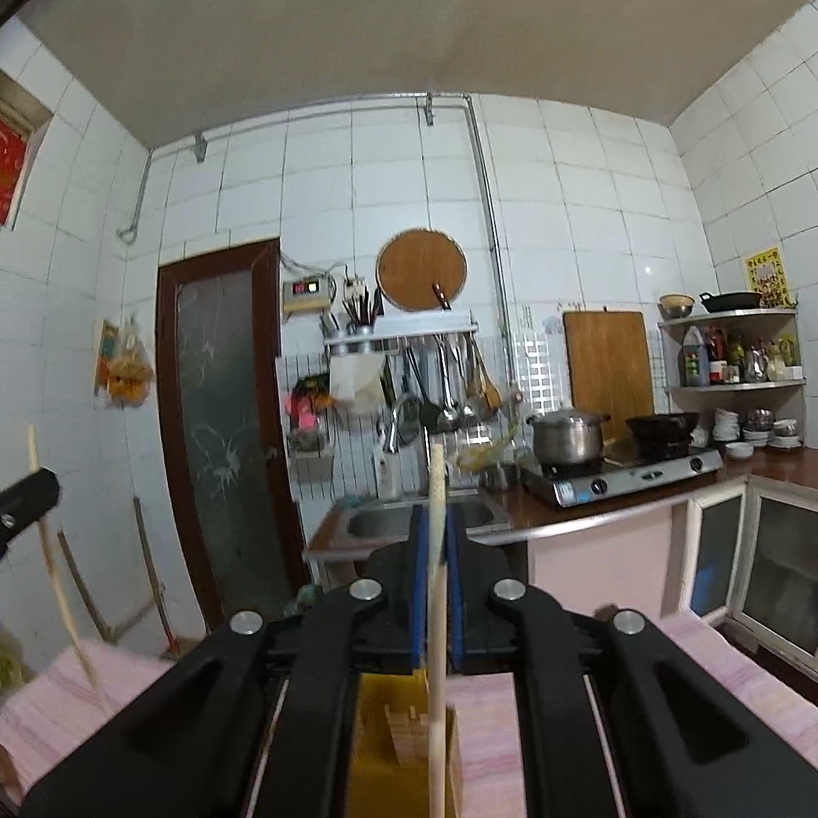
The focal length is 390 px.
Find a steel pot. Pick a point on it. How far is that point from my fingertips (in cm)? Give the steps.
Where the fingertips would meet: at (437, 520), depth ≈ 12.9 cm
Steel pot: at (569, 437), depth ≈ 119.0 cm
Forward = object depth - fingertip depth = 119.0 - 12.9 = 106.1 cm
Right of the fingertips ≈ 42.9 cm
Down from the fingertips ≈ 3.7 cm
Distance = √(forward² + right² + down²) = √(106.1² + 42.9² + 3.7²) = 114.5 cm
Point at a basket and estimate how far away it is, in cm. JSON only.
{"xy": [382, 737], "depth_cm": 26.5}
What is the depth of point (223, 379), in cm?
150.8
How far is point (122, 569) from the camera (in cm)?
123.5
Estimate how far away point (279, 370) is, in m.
1.504
